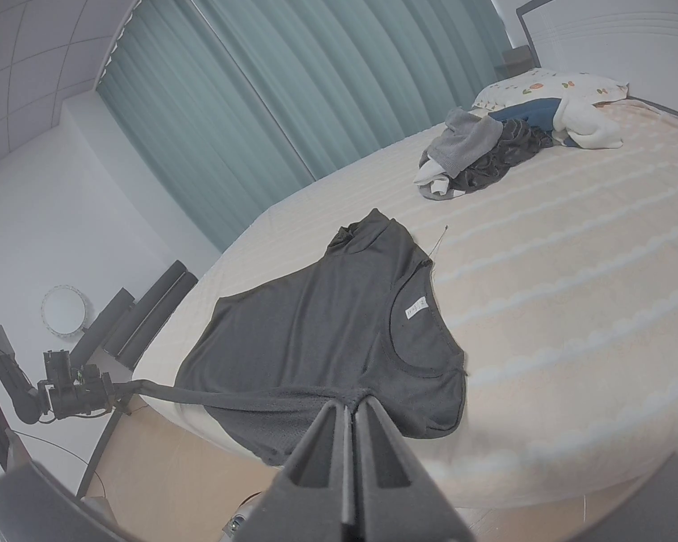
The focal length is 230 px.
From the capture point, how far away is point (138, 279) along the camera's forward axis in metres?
1.92

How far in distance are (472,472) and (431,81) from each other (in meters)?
1.75

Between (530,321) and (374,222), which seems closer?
(530,321)

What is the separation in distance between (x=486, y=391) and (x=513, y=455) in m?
0.06

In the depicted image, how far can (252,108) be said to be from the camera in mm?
1498

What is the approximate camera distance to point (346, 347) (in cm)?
29.9

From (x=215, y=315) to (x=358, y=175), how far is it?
79.9cm

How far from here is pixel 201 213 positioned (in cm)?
230.7

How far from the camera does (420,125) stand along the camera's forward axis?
1356mm

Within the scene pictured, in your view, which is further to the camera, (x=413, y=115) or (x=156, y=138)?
(x=156, y=138)

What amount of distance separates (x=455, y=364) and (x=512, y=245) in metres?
0.19

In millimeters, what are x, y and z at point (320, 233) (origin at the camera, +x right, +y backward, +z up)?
(-55, -673, 111)

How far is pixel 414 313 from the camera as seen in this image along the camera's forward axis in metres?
0.28

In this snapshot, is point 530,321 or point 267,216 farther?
point 267,216

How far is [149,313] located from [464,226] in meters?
2.63

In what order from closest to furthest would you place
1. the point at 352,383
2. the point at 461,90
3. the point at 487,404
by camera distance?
the point at 487,404
the point at 352,383
the point at 461,90

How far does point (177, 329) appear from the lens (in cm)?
77.4

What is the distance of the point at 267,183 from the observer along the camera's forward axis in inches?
75.72

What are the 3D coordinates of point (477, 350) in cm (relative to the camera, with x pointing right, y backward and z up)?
(13.9, -20.2, -7.9)

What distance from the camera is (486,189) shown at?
401 millimetres

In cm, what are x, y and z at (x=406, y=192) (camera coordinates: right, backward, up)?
(17.5, -57.9, 20.6)

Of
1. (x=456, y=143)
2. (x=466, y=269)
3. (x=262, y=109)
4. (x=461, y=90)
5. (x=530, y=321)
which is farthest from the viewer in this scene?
(x=262, y=109)

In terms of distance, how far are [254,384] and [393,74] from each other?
171.5 centimetres
